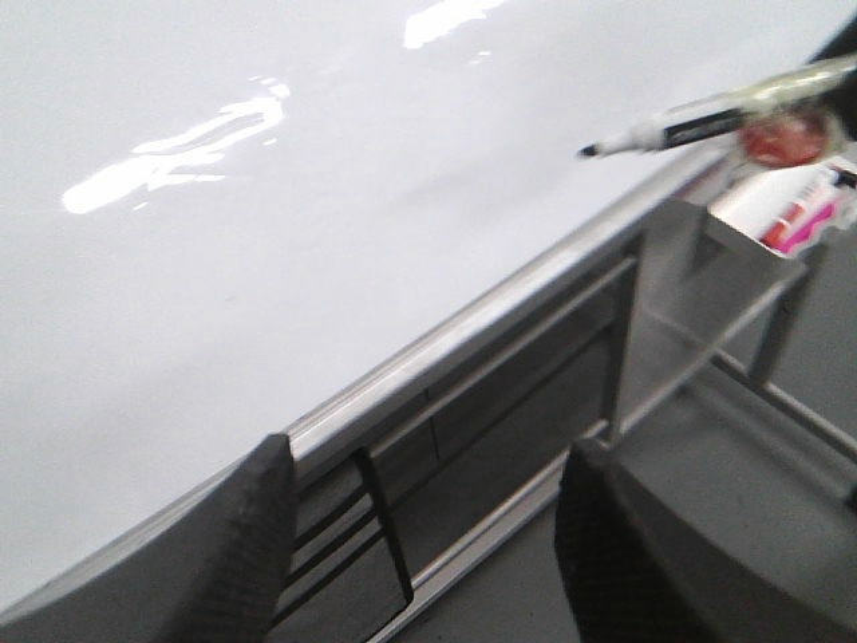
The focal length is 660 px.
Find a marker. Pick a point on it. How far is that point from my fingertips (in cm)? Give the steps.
Where the fingertips would meet: at (426, 482), depth ≈ 11.6 cm
Marker: at (718, 114), depth ≈ 24.0 cm
Forward = object depth - fingertip depth = 24.0 - 11.6 = 12.4 cm
Right of the fingertips ≈ 10.5 cm
Down from the fingertips ≈ -9.8 cm
Distance = √(forward² + right² + down²) = √(12.4² + 10.5² + (-9.8)²) = 19.0 cm
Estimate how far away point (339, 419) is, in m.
0.358
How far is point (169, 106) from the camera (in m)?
0.306
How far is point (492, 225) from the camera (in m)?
0.400
